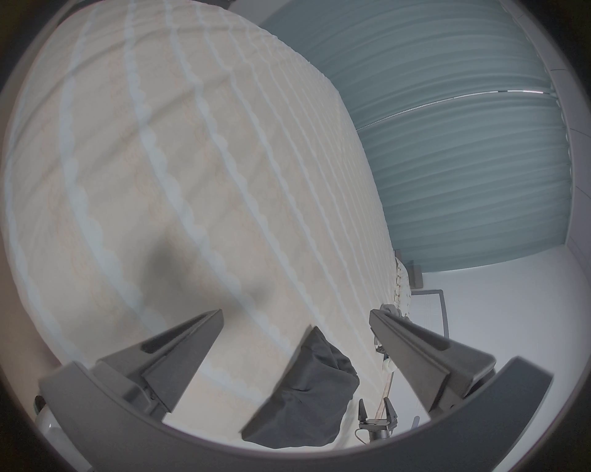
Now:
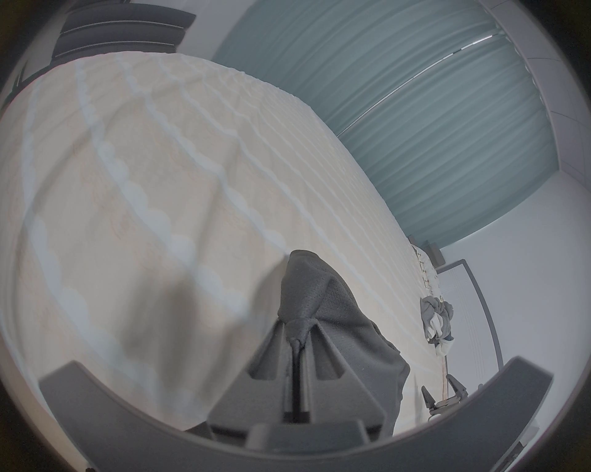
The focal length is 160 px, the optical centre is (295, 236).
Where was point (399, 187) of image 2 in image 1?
[401, 199]
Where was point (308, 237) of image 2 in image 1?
[257, 160]
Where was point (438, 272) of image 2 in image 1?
[412, 293]
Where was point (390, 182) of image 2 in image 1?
[393, 191]
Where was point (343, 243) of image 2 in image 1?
[299, 190]
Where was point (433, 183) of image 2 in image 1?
[435, 206]
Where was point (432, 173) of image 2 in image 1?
[437, 196]
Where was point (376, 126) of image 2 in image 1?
[397, 133]
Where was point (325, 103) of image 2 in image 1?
[355, 95]
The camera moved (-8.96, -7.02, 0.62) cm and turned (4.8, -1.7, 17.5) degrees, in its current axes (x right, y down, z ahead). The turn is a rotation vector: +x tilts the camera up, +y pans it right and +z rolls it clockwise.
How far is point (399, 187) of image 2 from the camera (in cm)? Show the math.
Same point in image 1: (401, 199)
Lens distortion: too large to triangulate
Depth ≈ 133.3 cm
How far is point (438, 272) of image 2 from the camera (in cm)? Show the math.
Same point in image 1: (412, 293)
Lens distortion: too large to triangulate
Depth ≈ 130.6 cm
